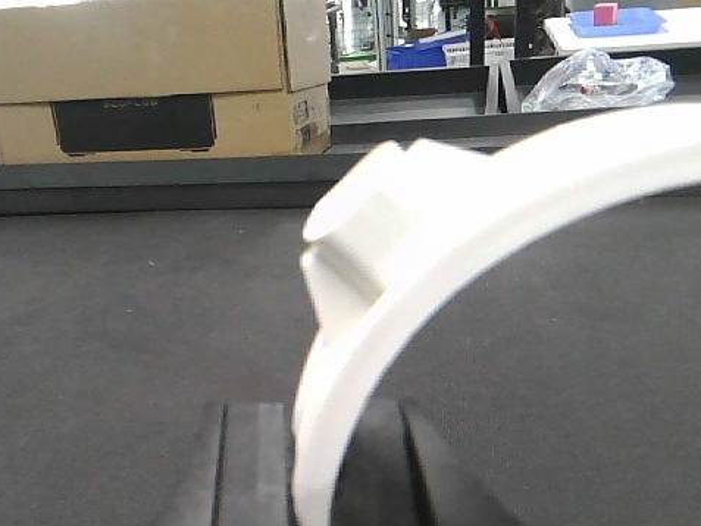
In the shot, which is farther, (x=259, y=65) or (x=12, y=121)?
(x=12, y=121)

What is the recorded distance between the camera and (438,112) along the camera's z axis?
1.582m

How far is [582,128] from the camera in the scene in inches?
3.65

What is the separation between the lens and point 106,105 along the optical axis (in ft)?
3.270

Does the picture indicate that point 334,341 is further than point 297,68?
No

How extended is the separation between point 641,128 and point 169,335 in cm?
68.0

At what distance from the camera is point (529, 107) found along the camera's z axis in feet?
4.998

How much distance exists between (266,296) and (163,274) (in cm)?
15.1

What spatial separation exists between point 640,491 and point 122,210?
0.793 metres

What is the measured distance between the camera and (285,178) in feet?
3.188

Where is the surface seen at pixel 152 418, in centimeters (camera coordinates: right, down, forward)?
(-16.7, 13.1, 60.6)

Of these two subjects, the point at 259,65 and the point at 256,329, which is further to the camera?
the point at 259,65

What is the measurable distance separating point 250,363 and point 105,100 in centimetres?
52.2

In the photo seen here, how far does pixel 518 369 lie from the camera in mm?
625

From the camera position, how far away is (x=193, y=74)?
37.72 inches

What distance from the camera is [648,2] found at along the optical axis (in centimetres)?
264.5

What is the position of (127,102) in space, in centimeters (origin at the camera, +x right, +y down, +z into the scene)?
(-30.9, -22.3, 99.1)

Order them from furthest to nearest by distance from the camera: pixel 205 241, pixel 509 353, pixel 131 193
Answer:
pixel 131 193 > pixel 205 241 > pixel 509 353

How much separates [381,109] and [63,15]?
0.824 meters

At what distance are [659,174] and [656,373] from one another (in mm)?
575

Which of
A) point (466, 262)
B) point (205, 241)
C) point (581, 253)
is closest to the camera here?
point (466, 262)

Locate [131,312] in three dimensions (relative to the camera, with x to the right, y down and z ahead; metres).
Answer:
(-0.236, 0.053, 0.774)

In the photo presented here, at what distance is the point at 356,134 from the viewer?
3.793ft
